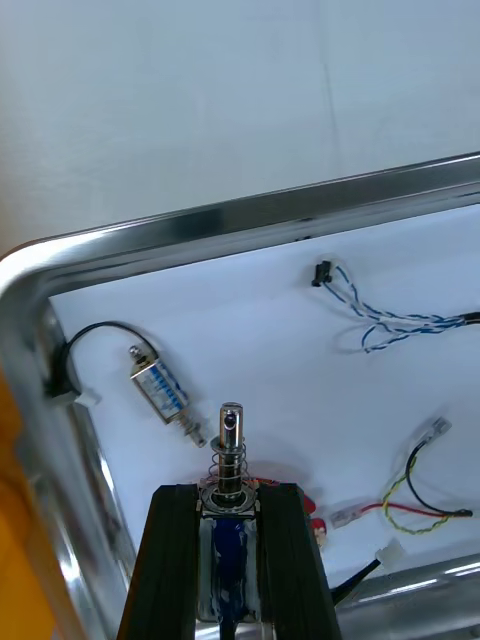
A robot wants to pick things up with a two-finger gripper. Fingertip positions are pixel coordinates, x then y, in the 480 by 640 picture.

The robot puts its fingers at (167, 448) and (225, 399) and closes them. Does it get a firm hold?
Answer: No

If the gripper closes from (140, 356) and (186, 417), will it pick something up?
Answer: No

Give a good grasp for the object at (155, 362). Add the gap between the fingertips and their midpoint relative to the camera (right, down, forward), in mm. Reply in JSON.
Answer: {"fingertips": [[133, 411], [195, 364]], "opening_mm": 39, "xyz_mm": [-33, 38, 193]}

